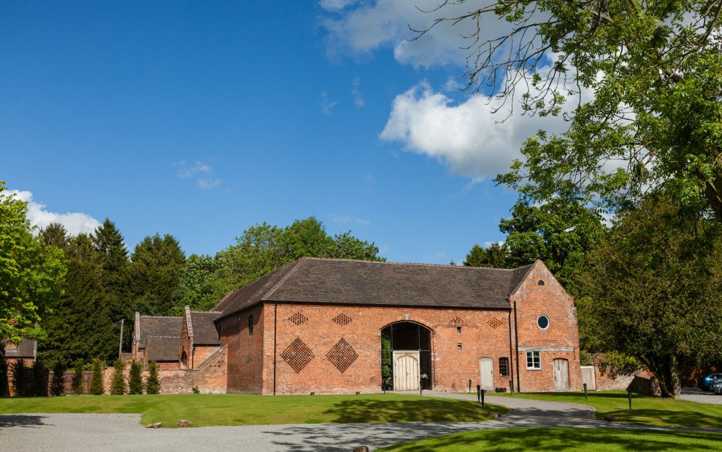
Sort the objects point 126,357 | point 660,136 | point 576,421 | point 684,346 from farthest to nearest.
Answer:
point 126,357
point 684,346
point 576,421
point 660,136

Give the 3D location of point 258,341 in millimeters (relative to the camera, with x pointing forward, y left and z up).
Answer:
(35531, 6014, -6778)

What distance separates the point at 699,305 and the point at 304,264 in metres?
22.4

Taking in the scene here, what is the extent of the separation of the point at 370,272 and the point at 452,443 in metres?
26.8

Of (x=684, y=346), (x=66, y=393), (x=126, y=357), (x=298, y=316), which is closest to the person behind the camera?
(x=684, y=346)

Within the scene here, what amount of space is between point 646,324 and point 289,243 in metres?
50.0

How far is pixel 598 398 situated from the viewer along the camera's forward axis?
1166 inches

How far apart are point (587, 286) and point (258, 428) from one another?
1916 cm

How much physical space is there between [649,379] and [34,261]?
30.8 m

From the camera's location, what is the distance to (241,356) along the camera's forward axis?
38.7m

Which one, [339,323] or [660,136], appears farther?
[339,323]

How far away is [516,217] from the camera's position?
199 feet

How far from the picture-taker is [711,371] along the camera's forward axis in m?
46.4

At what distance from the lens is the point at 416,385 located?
38375 mm

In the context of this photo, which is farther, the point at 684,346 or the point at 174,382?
the point at 174,382

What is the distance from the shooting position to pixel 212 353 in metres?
43.5

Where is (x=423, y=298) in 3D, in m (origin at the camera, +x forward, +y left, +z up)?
(38.34, -3.95, -4.57)

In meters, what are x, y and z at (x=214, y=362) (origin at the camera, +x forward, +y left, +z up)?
(41.06, 9.89, -9.24)

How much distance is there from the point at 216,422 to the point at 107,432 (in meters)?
3.46

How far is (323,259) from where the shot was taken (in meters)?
40.8

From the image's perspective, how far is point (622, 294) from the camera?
28.8 metres

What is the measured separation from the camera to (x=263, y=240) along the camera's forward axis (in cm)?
7131

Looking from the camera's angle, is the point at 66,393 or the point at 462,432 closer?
the point at 462,432
